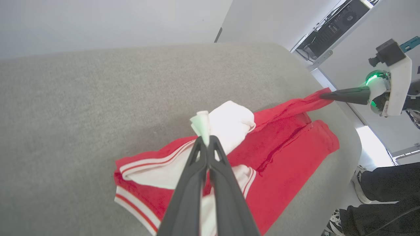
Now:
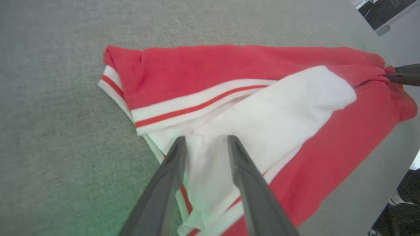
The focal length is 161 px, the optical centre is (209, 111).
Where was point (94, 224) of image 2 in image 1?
out of view
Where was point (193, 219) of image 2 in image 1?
out of view
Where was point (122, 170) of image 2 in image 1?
out of view
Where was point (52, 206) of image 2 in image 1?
out of view
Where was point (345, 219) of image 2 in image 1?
out of view
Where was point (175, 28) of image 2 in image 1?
[153, 139]
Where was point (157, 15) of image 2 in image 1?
[141, 133]
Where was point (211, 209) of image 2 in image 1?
out of view
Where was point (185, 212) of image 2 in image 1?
out of view
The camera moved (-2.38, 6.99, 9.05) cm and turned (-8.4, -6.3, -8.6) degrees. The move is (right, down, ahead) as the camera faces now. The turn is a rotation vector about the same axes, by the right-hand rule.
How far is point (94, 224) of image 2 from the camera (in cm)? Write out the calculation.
Same point in image 1: out of view, so can't triangulate
Depth ≈ 8.6 cm
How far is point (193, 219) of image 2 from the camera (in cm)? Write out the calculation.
Same point in image 1: out of view, so can't triangulate
Depth ≈ 10.0 cm
